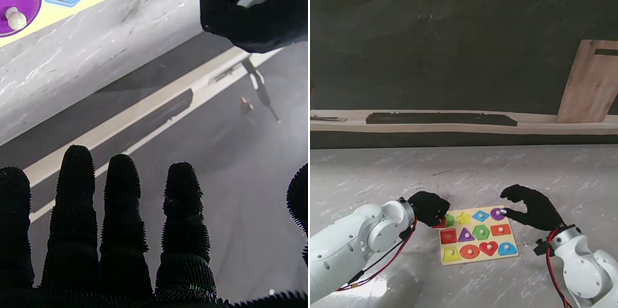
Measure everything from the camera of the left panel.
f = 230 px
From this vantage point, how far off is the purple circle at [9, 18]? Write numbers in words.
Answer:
Fifteen centimetres.
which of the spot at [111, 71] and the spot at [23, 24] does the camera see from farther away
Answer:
The spot at [111, 71].
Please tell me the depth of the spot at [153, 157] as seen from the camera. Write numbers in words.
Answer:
Sixty-one centimetres.
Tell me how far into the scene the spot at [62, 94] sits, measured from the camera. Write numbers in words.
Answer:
Forty-one centimetres.
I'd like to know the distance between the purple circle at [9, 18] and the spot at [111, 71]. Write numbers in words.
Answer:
Thirty-five centimetres.
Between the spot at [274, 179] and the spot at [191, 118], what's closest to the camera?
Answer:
The spot at [191, 118].
